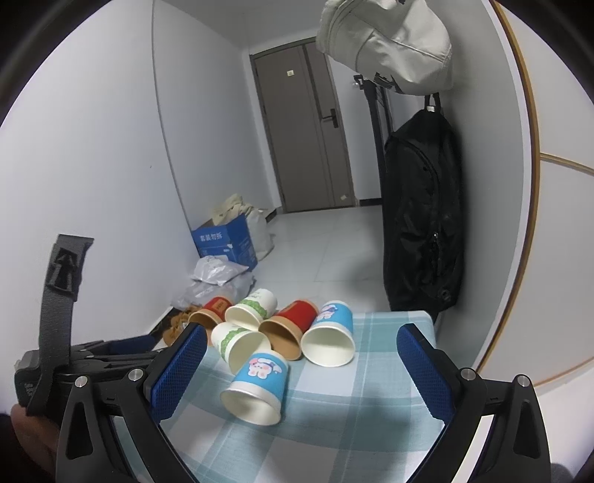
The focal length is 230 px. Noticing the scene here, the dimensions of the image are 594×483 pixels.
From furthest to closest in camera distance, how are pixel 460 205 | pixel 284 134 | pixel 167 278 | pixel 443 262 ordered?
pixel 284 134
pixel 167 278
pixel 443 262
pixel 460 205

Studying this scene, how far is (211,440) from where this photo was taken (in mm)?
194

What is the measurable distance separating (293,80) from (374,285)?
2.208m

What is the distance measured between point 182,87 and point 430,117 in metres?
1.624

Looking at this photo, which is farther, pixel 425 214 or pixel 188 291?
pixel 188 291

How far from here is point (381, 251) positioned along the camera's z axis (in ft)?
4.635

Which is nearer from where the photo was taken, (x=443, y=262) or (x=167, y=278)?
(x=443, y=262)

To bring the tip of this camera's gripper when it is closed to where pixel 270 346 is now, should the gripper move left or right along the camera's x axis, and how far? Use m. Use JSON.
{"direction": "left", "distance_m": 0.047}

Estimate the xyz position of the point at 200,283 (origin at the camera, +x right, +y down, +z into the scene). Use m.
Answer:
(-0.581, 0.145, 1.207)

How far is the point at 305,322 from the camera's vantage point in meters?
0.314

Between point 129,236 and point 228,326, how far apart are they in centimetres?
94.6

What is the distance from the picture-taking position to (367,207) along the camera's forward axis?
7.521 ft

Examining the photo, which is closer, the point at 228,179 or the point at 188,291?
the point at 188,291

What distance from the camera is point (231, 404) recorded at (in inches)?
8.45

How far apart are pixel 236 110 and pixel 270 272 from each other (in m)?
1.605

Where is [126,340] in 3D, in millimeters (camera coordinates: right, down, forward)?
(-179, 84, 169)

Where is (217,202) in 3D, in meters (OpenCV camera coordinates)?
(-0.641, -0.416, 1.610)

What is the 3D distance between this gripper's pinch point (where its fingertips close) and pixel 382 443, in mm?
179

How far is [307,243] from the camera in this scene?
174.5cm

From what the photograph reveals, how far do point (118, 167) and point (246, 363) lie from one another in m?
1.132

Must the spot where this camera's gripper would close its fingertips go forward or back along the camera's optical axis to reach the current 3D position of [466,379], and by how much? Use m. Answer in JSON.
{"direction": "back", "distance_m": 0.072}

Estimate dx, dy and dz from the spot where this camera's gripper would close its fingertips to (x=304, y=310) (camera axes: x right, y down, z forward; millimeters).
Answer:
(2, 40, 202)

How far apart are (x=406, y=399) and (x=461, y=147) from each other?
0.407 meters

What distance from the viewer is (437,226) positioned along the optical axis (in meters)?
0.337

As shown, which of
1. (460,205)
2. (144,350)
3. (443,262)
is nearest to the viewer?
(144,350)

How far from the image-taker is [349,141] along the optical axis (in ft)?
6.851

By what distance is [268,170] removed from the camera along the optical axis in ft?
7.960
